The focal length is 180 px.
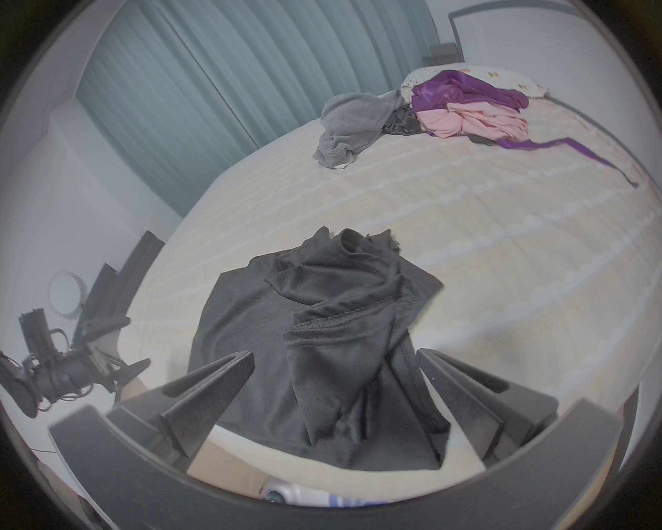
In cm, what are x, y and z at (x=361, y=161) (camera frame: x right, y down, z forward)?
(6.5, -21.7, 33.9)

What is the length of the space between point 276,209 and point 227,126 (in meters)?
1.586

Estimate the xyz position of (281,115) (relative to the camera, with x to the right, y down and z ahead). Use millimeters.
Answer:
(-398, -1217, 1166)

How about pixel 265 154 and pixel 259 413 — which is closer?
pixel 259 413

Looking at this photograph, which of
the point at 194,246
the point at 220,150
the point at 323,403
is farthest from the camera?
the point at 220,150

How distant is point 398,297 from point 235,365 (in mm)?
132

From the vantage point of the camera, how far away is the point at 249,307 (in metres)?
0.213

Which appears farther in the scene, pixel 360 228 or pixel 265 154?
pixel 265 154

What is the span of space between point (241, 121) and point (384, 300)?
1.814 metres

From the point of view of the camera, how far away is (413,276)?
0.514ft

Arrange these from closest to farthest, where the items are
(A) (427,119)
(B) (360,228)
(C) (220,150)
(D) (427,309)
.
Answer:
(D) (427,309), (B) (360,228), (A) (427,119), (C) (220,150)

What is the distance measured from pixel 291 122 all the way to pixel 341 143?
133.7 centimetres

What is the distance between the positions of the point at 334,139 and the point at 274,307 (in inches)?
13.31

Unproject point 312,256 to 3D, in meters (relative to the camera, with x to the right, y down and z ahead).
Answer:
(-0.020, -0.010, 0.201)

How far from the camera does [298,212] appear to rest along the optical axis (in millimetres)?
317

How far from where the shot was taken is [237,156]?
4.694 feet

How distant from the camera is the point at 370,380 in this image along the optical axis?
4.80 inches

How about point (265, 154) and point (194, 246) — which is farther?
point (265, 154)

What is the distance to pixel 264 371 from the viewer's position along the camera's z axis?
15.7cm

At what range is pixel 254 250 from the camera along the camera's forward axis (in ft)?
1.010

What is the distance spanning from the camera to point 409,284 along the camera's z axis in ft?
0.499

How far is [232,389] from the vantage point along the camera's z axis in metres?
0.066
